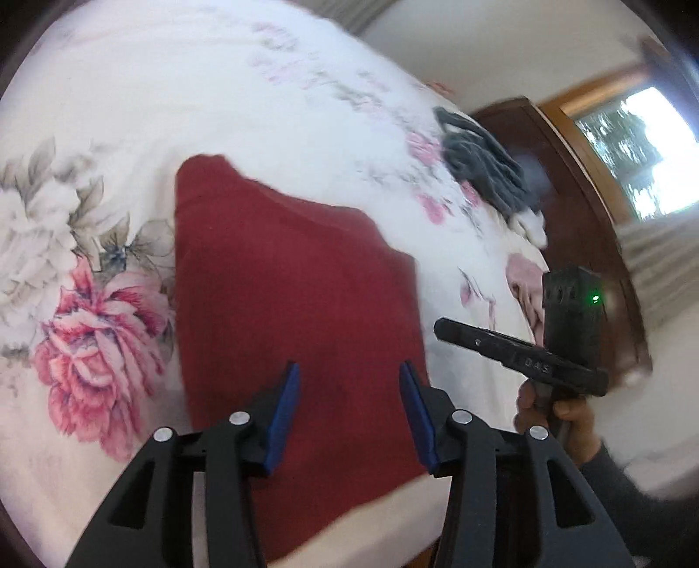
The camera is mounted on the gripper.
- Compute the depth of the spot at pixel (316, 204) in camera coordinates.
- 27.5 centimeters
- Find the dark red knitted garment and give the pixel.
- (298, 313)
